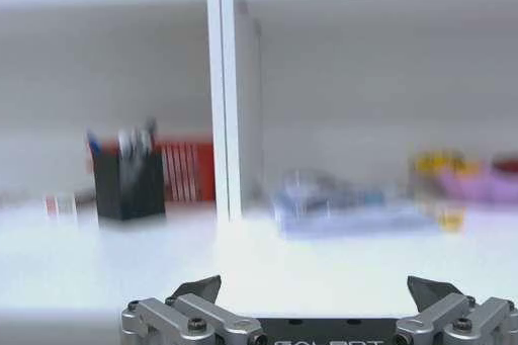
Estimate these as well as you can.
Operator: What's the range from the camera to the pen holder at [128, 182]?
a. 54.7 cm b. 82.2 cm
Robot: a. 54.7 cm
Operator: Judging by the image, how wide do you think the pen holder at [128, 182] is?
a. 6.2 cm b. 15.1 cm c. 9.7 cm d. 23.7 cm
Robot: c. 9.7 cm
